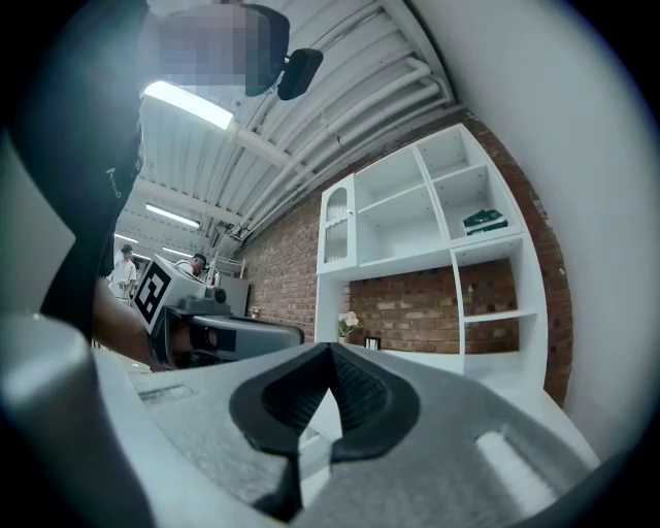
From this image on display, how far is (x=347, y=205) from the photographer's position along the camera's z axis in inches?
38.07

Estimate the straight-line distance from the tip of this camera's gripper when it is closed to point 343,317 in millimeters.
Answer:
931

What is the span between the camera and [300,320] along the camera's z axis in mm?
1529

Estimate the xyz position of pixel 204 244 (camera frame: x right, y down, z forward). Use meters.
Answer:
(-4.168, -0.559, 4.331)

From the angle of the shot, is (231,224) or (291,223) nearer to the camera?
(291,223)

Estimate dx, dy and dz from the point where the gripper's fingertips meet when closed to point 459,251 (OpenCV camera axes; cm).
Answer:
(48.6, -9.3, 37.6)

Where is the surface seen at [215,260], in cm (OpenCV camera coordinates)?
(-240.5, -2.8, 281.4)

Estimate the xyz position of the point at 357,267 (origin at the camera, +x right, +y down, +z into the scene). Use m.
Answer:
(0.140, 0.031, 0.806)

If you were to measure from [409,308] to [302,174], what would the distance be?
1.837m

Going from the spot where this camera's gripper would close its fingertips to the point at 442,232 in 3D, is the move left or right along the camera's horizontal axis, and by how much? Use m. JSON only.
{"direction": "right", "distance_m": 0.457}

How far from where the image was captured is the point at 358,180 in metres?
1.025

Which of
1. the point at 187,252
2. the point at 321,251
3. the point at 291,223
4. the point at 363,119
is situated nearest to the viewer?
the point at 321,251

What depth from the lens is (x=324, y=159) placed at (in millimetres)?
1563

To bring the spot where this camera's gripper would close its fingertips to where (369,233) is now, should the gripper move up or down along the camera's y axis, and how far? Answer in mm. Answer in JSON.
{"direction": "up", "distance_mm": 230}

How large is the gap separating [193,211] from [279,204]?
279.6 centimetres

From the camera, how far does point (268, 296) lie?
2.139m

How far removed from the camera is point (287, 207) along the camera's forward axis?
2497 millimetres

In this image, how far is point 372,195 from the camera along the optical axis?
113.5 centimetres

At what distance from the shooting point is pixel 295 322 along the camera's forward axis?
5.159ft

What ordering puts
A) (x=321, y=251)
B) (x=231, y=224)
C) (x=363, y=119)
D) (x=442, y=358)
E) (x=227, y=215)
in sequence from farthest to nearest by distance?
(x=231, y=224), (x=227, y=215), (x=363, y=119), (x=321, y=251), (x=442, y=358)

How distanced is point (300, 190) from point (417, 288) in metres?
1.890

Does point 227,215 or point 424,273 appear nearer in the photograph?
point 424,273

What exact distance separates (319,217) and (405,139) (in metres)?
1.238

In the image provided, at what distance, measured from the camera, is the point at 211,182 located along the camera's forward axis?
92.06 inches

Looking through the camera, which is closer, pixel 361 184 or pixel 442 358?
pixel 442 358

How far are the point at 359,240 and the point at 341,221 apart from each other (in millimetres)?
199

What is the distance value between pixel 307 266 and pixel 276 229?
1279mm
